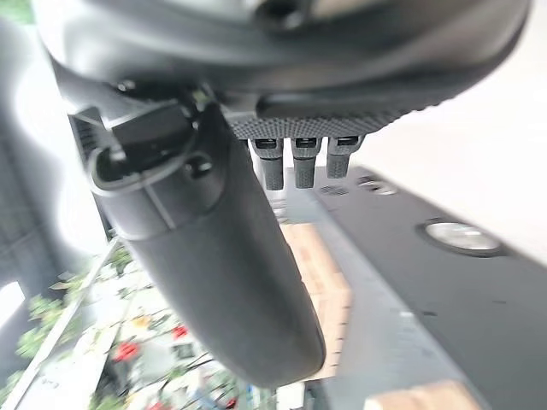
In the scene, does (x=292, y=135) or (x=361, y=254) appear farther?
(x=361, y=254)

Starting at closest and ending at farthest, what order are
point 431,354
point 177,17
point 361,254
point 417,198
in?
point 177,17 < point 431,354 < point 361,254 < point 417,198

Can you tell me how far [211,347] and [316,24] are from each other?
3.07 inches

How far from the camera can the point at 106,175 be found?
0.166 feet

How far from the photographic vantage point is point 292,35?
4.0 cm

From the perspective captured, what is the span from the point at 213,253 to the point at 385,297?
55.1 centimetres

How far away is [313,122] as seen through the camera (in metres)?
0.089

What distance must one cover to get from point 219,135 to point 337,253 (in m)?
0.732

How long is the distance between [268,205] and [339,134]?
46 millimetres

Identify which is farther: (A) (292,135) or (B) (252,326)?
(A) (292,135)

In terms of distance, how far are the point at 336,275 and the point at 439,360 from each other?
1.141 feet

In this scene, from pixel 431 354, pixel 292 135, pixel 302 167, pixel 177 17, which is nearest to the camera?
pixel 177 17

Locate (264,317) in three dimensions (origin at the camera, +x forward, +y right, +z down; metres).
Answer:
(0.074, -0.003, 0.030)

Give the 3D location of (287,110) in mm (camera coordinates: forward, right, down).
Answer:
(59, 3, -23)

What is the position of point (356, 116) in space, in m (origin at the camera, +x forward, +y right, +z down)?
(0.072, 0.023, -0.026)

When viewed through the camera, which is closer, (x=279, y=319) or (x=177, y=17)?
(x=177, y=17)

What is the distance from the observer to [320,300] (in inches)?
26.42

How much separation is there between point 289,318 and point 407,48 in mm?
71

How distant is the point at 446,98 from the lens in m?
0.057

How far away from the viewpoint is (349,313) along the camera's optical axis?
0.704 meters

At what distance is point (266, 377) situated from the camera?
8.4cm

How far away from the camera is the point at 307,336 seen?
88 millimetres

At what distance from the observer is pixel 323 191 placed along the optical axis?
38.70 inches
